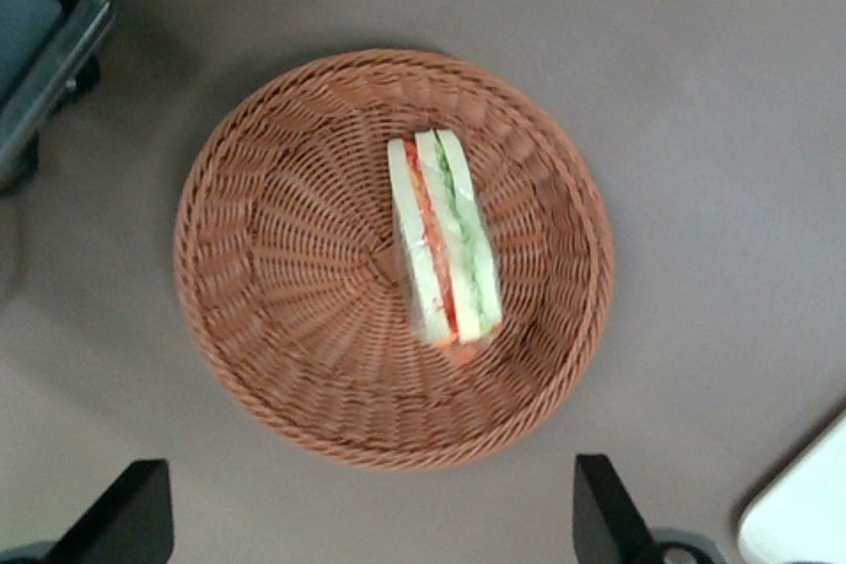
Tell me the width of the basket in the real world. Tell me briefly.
Close to 29.3 cm.
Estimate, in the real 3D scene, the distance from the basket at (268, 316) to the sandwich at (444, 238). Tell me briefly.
Close to 18.0 cm.
